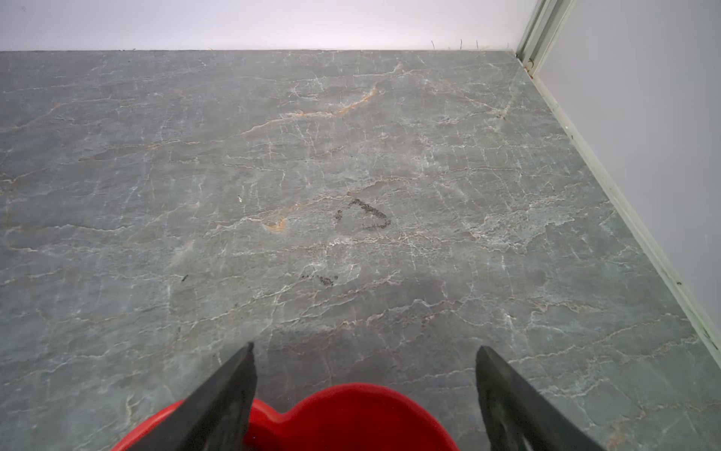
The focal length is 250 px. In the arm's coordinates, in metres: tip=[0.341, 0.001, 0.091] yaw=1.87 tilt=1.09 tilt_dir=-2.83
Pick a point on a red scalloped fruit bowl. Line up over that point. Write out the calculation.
Red scalloped fruit bowl: pixel (351, 417)
Where the gripper would land: (362, 382)
Error right in the image ≈ -0.004 m
Error up in the image ≈ -0.017 m
Image right, in the arm's axes = (cos(yaw), sin(yaw)) = (cos(1.87), sin(1.87)) = (-0.295, 0.956)
Image up, in the arm's axes = (-sin(yaw), cos(yaw)) = (-0.956, -0.295)
Move = error right × image right + error up × image up = -0.004 × (-0.295, 0.956) + (-0.017) × (-0.956, -0.295) = (0.017, 0.001) m
New position = tip + move = (0.341, 0.001) + (0.017, 0.001) = (0.358, 0.002) m
Length of the move = √(0.017² + 0.001²) = 0.017 m
Lined up already (within 0.02 m)? 0.017 < 0.02, so yes
